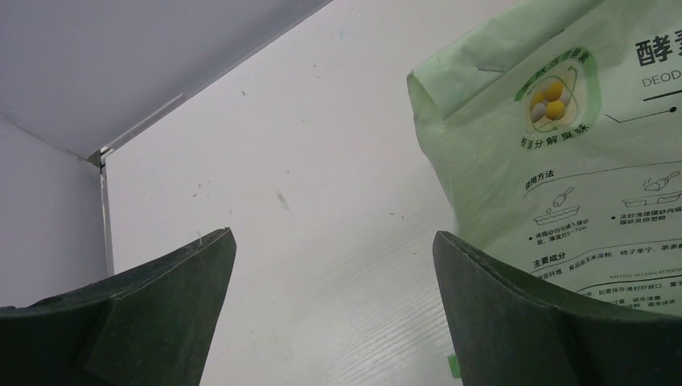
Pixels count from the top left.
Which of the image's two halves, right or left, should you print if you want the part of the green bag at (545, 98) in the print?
right
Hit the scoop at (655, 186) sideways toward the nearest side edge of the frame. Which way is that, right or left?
right
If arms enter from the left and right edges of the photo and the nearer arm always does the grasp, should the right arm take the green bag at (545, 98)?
yes
